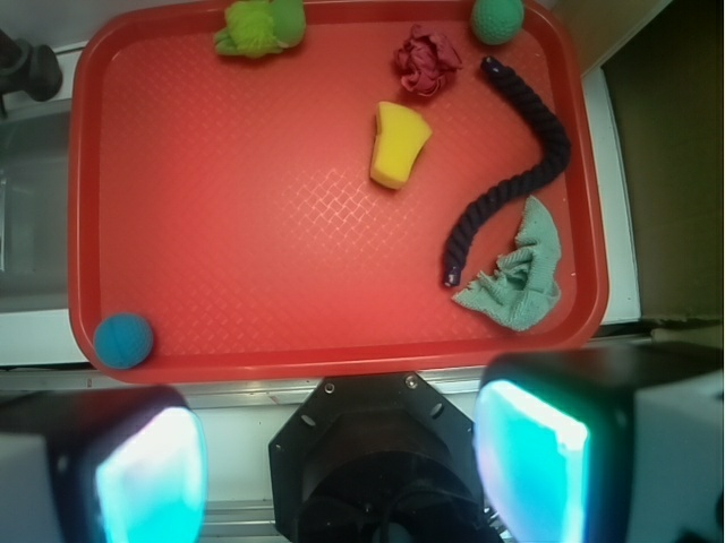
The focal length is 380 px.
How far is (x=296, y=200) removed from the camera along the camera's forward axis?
289mm

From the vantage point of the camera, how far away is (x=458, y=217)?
291 mm

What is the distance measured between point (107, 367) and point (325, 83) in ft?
0.905

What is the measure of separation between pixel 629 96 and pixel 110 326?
442 mm

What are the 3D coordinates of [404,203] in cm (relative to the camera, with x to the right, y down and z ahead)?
(4.7, -5.7, 29.0)

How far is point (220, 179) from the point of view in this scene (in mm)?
289

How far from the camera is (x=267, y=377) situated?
0.268 metres

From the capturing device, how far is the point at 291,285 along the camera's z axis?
285mm

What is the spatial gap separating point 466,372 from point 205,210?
23.6 cm

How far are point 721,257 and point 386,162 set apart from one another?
0.768 ft

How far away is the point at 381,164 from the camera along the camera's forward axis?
26.3 centimetres

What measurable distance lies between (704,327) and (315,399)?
28.3cm

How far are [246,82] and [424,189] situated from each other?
6.58 inches

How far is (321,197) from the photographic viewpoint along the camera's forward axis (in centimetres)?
28.9

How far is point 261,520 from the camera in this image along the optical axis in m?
0.271

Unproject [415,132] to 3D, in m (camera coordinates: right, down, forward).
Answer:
(0.051, -0.103, 0.265)

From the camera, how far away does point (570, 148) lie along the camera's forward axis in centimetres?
27.9

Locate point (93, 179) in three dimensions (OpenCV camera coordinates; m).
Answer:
(-0.198, -0.077, 0.284)
